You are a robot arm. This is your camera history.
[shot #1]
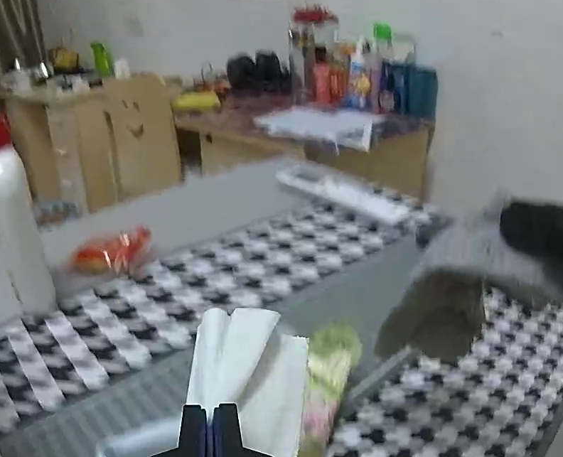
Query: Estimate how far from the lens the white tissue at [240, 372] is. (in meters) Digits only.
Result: 0.132
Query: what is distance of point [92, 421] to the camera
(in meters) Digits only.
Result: 0.241
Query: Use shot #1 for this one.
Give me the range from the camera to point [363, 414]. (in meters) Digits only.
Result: 0.265
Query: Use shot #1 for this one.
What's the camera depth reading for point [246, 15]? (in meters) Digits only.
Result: 1.557
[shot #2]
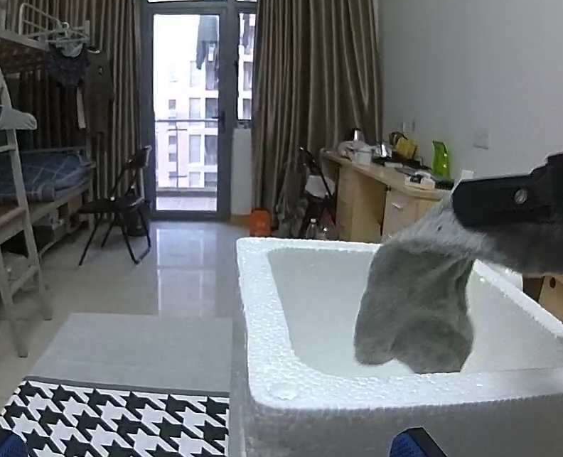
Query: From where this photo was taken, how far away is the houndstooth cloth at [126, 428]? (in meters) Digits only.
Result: 0.307
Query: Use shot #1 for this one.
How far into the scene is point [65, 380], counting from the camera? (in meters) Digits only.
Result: 0.271
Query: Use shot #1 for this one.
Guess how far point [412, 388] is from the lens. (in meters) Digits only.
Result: 0.287
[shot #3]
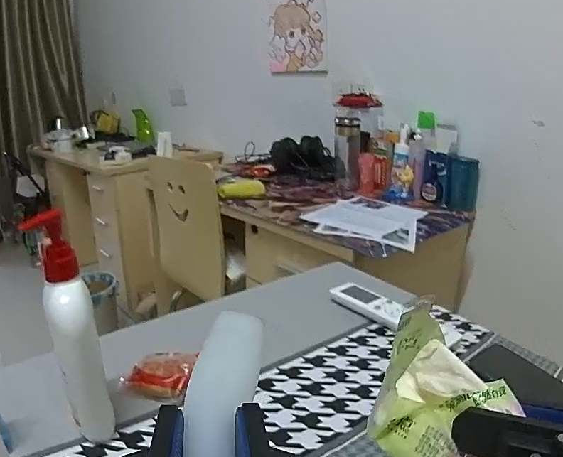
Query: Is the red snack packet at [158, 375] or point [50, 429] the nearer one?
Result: point [50, 429]
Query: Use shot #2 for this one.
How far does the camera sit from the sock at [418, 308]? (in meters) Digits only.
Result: 0.201
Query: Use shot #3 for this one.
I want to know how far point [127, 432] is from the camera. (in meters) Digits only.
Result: 0.335
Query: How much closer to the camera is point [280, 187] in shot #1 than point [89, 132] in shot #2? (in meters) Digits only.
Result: 2.591
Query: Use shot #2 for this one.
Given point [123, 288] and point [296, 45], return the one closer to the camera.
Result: point [123, 288]
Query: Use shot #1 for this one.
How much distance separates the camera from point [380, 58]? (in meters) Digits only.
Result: 1.202
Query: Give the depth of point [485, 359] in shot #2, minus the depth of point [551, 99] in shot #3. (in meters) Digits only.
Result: -0.700
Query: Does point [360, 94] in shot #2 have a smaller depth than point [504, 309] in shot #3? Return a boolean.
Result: false
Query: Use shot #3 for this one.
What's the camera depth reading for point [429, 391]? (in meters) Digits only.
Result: 0.159
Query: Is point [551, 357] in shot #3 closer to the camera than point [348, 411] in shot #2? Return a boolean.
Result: false
